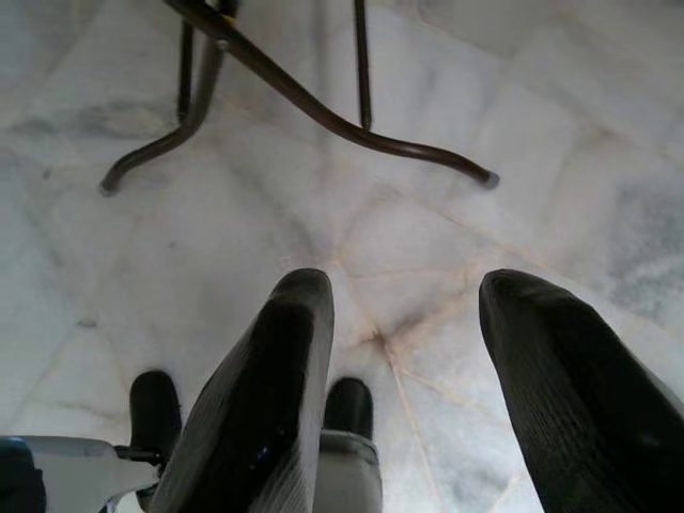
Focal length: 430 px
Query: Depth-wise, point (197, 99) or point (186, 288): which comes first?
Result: point (197, 99)
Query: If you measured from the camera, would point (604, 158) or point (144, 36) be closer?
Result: point (604, 158)
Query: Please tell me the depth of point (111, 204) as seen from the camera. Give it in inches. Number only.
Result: 29.2
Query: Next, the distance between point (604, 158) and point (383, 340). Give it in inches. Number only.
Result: 18.5
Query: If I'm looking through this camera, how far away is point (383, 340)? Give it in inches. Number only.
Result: 25.6
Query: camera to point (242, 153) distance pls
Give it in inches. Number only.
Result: 29.4
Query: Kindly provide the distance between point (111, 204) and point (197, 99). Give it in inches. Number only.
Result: 13.1
